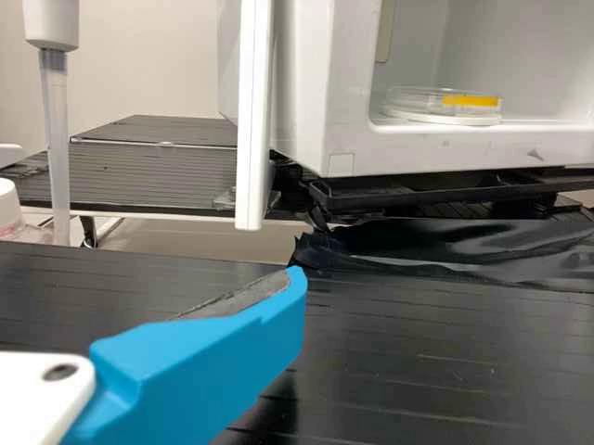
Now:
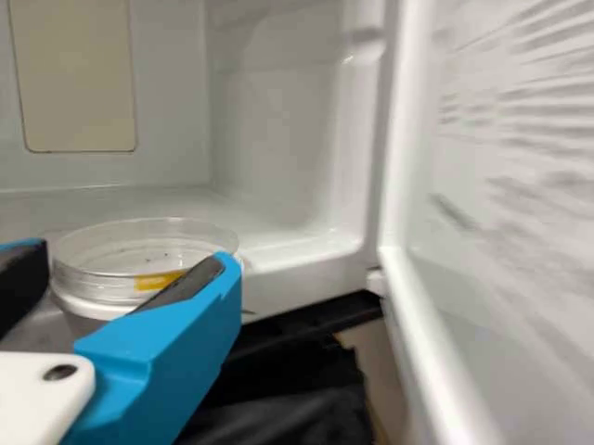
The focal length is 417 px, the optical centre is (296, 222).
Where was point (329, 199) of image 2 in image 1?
[587, 93]
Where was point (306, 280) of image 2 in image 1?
[577, 145]
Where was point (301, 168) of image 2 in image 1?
[556, 70]
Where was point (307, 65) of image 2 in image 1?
out of view
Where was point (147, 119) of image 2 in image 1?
[401, 37]
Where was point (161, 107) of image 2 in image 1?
[413, 28]
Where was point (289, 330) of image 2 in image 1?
[560, 179]
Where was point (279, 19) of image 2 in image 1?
out of view
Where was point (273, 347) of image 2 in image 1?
[551, 186]
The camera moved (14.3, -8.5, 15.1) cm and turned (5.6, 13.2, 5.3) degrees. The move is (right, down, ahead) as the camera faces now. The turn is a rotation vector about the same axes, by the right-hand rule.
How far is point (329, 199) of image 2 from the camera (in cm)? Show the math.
Match in image 1: (587, 93)
Lens distortion: small
Without the rotation = (587, 93) rotated by (-5.6, -13.2, -5.3) degrees = (448, 130)
Parallax in x = 448 − 329 = 119 px
Pixels from centre = 448 − 296 = 152 px
Depth = (focal length × move right − pixels from centre × move ahead) ÷ parallax = (417 × 14.3 − 152 × 15.1) ÷ 119 = (5963.1 − 2295.2) ÷ 119 = 3667.9 ÷ 119 = 30.8 cm
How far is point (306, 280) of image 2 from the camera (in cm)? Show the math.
Match in image 1: (577, 145)
Lens distortion: small
Without the rotation = (577, 145) rotated by (-5.6, -13.2, -5.3) degrees = (446, 175)
Parallax in x = 446 − 306 = 140 px
Pixels from centre = 446 − 296 = 150 px
Depth = (focal length × move right − pixels from centre × move ahead) ÷ parallax = (417 × 14.3 − 150 × 15.1) ÷ 140 = (5963.1 − 2265) ÷ 140 = 3698.1 ÷ 140 = 26.4 cm
